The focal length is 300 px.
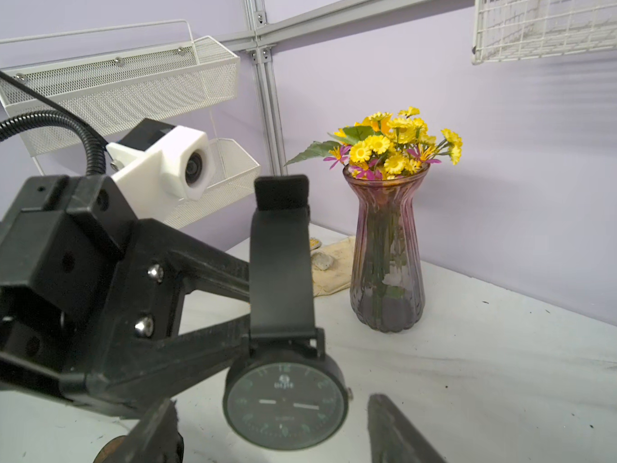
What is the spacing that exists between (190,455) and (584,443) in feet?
1.277

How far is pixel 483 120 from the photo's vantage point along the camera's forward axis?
459 millimetres

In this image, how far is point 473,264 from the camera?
53.6cm

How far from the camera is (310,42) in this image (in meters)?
0.611

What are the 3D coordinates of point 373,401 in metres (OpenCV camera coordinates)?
(0.019, 0.049, 0.096)

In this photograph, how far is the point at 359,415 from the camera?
34.6cm

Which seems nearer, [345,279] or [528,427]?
[528,427]

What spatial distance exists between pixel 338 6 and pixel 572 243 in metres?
0.468

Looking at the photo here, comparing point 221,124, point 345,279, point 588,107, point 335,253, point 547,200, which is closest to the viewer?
point 588,107

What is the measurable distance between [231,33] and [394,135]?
47.7 cm

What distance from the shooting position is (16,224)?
0.084 metres

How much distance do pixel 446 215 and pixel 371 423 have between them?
19.55 inches

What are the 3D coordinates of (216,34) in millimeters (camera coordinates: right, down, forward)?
(-193, -381, 618)

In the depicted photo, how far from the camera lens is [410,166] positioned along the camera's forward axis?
34.9 centimetres

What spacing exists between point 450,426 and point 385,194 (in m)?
0.237

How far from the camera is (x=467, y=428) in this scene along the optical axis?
1.086 feet

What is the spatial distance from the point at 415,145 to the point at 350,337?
25.2cm

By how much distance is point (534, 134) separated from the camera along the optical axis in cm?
42.8

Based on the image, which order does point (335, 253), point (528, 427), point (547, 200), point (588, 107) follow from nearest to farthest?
point (528, 427) < point (588, 107) < point (547, 200) < point (335, 253)

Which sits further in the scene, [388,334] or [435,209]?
[435,209]

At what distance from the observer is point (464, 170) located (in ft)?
1.635

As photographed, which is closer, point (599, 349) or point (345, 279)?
point (599, 349)

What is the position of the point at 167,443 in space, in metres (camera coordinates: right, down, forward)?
(-0.041, 0.058, 0.082)
